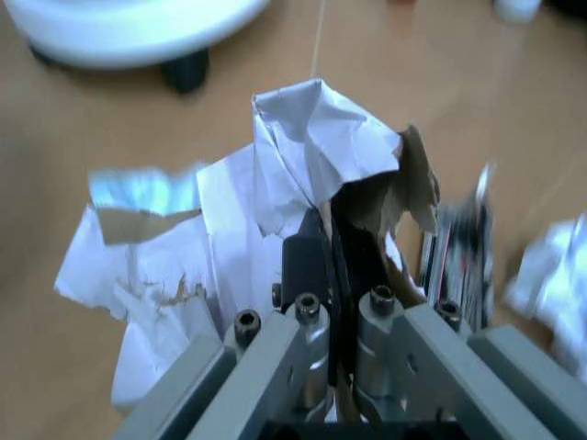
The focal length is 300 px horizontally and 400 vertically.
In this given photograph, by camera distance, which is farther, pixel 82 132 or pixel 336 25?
pixel 336 25

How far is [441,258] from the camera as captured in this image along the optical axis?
28.1 centimetres

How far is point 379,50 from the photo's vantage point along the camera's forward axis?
48.5 centimetres

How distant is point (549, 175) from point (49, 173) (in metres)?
0.63

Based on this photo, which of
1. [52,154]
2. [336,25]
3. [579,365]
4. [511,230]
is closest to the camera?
[579,365]

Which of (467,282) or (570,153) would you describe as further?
(570,153)

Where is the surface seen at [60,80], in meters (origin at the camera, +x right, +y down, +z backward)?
(-0.376, -0.169, -0.467)

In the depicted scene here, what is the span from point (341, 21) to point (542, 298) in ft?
1.45

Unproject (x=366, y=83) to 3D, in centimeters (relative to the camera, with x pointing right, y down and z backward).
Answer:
(11.1, -15.5, -44.6)

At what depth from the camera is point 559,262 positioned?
25.9cm

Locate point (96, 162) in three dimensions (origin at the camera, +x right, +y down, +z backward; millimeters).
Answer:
(-258, -57, -382)

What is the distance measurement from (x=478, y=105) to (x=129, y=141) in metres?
0.49

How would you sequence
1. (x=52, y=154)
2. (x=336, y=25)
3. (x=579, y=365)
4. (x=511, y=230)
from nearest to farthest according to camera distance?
(x=579, y=365)
(x=511, y=230)
(x=52, y=154)
(x=336, y=25)

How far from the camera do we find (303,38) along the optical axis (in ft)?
1.66

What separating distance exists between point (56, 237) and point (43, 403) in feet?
0.46

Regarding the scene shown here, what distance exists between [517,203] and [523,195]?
14 millimetres

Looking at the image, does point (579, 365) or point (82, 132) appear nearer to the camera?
point (579, 365)

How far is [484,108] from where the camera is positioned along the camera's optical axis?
0.42 m

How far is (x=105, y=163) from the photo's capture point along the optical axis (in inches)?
15.02

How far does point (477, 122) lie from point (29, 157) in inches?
23.90

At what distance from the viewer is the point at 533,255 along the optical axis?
27.1cm

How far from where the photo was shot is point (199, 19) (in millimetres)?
356

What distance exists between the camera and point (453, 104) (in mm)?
422
